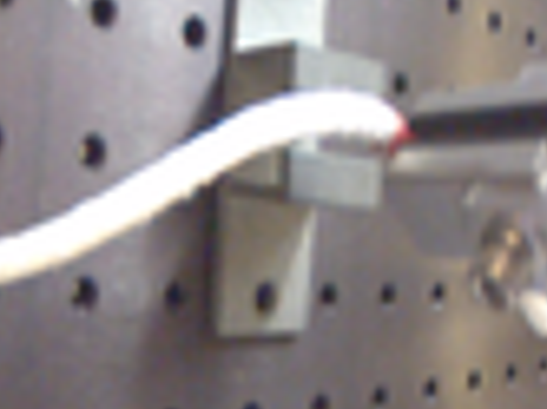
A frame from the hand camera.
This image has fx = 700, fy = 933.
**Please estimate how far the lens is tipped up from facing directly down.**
about 37 deg

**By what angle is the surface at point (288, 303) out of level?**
about 3 deg

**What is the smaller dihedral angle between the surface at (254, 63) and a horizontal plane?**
about 89 deg

